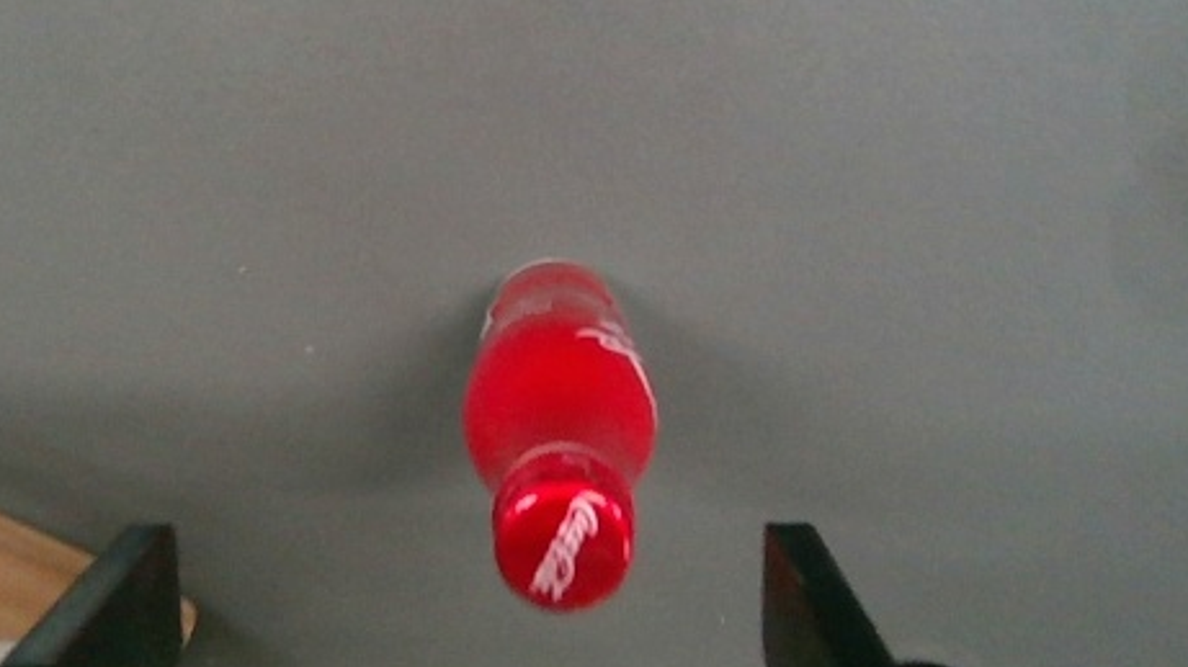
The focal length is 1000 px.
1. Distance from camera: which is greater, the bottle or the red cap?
the bottle
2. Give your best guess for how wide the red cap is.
approx. 26 mm
